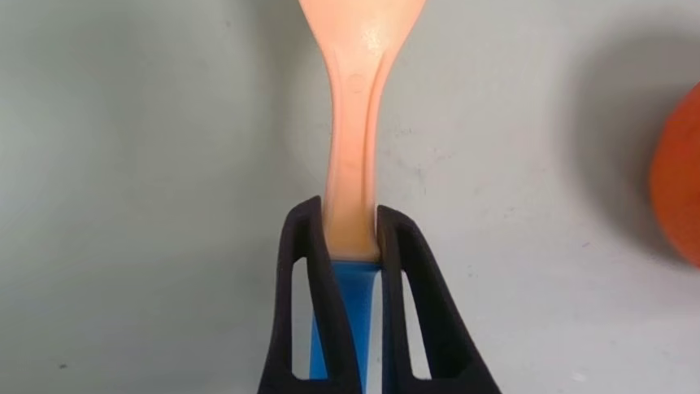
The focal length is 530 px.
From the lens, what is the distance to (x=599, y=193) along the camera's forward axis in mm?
184

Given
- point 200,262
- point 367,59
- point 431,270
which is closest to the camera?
point 431,270

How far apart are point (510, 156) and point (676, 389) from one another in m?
0.10

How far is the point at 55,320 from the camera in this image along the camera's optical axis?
0.17m

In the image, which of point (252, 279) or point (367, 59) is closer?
point (367, 59)

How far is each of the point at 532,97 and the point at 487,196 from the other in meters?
0.04

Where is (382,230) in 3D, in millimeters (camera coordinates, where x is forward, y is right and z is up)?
(143, 9, -9)

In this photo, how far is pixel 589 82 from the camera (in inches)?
7.37

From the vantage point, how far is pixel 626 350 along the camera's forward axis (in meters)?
0.18

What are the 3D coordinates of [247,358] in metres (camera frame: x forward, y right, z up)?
(0.172, -0.035, -0.055)

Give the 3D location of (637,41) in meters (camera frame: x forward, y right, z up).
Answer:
(0.190, 0.097, 0.052)

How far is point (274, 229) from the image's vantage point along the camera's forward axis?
176 millimetres

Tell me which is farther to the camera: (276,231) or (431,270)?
(276,231)

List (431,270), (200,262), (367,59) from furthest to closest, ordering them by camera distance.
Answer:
(200,262)
(367,59)
(431,270)

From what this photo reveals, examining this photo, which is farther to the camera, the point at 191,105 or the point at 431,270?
the point at 191,105

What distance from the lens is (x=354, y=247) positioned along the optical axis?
14.7cm

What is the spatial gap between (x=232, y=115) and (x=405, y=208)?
0.219 ft

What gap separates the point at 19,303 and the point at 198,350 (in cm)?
6.4

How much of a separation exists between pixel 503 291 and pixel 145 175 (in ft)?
0.42

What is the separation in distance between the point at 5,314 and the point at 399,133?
14.8 centimetres

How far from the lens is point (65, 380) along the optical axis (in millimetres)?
167

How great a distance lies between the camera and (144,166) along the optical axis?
0.17 m

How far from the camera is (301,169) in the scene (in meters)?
0.18
